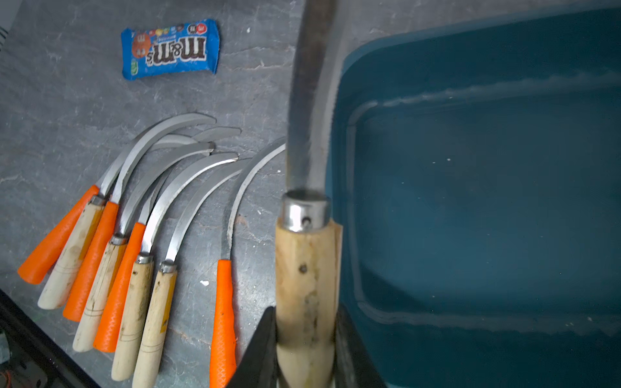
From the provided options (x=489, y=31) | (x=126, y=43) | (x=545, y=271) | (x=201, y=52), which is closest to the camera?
(x=489, y=31)

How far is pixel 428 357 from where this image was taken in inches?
7.03

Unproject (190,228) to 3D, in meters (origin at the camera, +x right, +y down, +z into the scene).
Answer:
(-0.141, 0.040, 0.268)

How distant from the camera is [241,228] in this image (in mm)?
256

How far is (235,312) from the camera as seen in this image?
0.254 meters

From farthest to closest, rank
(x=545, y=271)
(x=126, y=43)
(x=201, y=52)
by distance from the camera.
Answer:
(x=126, y=43) > (x=201, y=52) > (x=545, y=271)

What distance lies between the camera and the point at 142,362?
245 mm

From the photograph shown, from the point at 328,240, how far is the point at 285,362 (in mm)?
36

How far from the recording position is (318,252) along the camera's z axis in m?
0.066

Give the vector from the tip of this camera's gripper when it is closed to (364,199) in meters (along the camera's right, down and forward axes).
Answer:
(0.061, -0.045, 0.130)

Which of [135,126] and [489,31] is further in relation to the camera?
[135,126]

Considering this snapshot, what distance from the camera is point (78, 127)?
0.305m

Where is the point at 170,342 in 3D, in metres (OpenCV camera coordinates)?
(-0.164, 0.171, 0.267)

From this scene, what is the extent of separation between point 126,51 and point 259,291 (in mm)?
329

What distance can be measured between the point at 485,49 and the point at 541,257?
17.8 centimetres

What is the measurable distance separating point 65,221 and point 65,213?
31 mm

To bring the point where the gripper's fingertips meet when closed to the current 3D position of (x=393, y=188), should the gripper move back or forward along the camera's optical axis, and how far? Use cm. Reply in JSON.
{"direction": "forward", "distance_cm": 12.6}

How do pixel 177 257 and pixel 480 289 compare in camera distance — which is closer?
pixel 480 289

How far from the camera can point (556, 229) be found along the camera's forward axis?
196 mm

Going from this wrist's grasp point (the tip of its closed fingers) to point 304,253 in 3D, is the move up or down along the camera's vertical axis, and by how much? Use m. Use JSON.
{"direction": "up", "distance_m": 0.034}

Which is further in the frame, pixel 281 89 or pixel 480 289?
pixel 281 89

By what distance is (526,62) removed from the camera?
182mm

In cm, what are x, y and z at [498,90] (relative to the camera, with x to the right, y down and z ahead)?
(18.2, -9.0, 20.3)

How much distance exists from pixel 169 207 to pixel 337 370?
0.278 meters

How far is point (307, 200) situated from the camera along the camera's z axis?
0.213ft

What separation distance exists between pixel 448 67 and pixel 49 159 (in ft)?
1.671

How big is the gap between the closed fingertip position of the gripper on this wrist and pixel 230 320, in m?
0.189
